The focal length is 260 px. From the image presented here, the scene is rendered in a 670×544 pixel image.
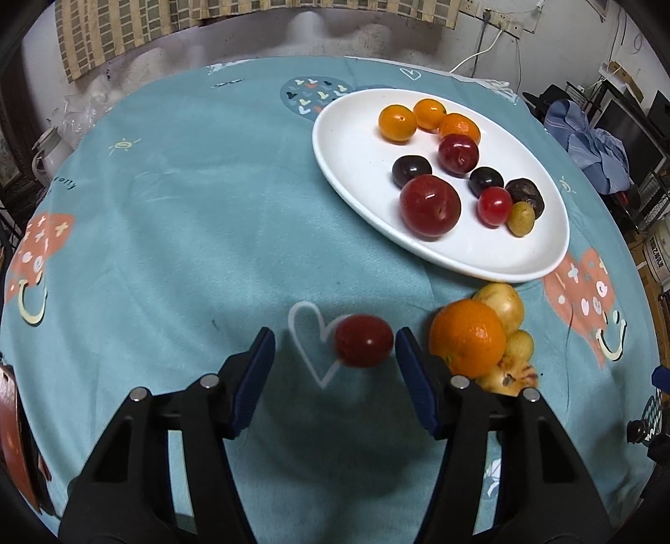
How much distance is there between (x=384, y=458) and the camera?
4.28 inches

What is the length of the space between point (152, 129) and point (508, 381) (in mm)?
426

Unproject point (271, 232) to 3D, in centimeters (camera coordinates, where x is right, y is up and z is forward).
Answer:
(-4.4, 2.3, 17.1)

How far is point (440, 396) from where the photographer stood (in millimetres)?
71

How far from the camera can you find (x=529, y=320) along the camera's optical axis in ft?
0.497

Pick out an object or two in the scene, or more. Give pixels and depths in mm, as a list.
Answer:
- teal tablecloth (176,218): 171 mm
- white plate (348,168): 197 mm

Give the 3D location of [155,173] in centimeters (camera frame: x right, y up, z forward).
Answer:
(-17.4, 9.1, 19.4)

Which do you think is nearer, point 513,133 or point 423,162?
point 423,162

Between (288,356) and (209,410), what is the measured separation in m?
0.074

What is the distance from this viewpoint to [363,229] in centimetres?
17.7

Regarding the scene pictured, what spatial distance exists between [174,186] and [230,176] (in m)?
0.054

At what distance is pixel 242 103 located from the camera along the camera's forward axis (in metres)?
0.255

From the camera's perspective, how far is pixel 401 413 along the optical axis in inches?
4.79

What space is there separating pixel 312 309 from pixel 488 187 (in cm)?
17.7

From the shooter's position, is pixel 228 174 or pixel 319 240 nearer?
pixel 319 240

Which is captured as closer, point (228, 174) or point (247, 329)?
point (247, 329)

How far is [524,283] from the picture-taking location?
0.165 m

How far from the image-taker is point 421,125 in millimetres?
242
